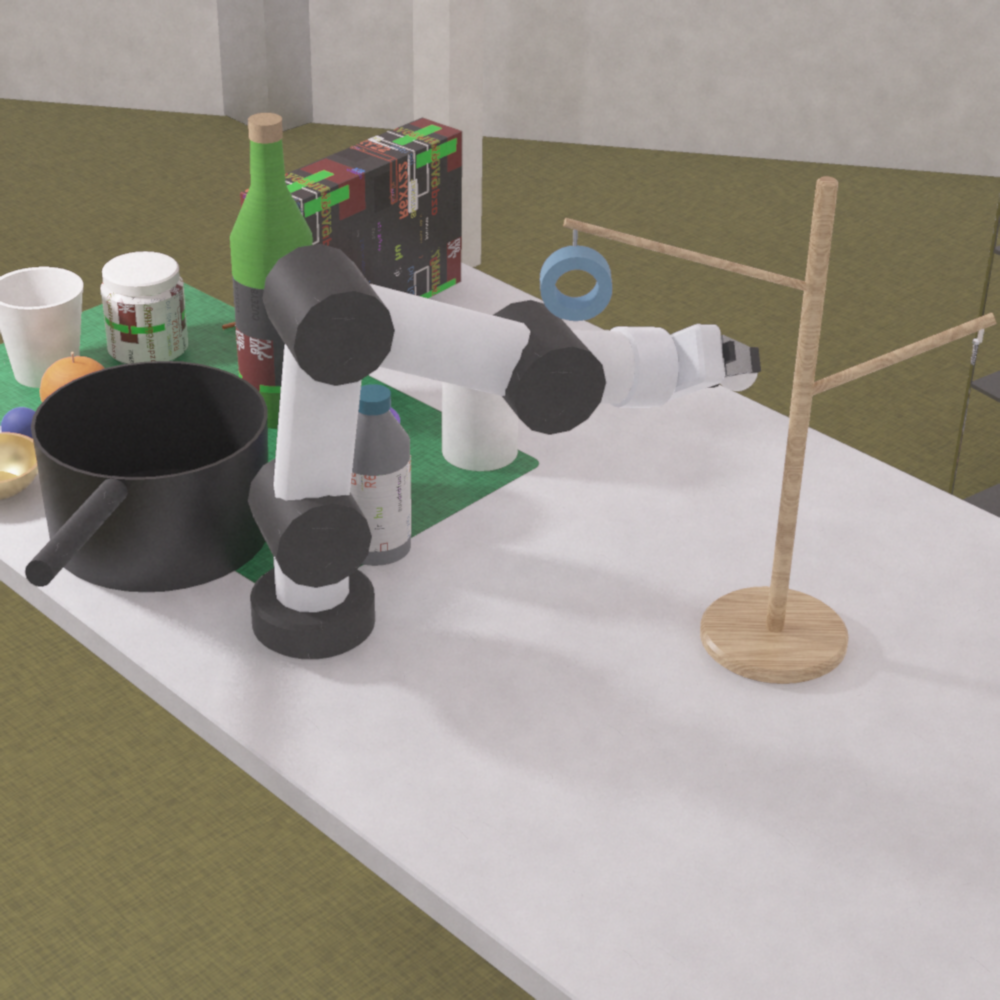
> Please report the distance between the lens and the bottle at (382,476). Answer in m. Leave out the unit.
1.61
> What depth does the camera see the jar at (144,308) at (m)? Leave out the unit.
1.90
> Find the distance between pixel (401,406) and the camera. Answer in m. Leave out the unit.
1.89
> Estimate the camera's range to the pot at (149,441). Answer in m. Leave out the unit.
1.76
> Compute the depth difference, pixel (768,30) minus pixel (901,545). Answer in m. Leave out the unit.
2.85
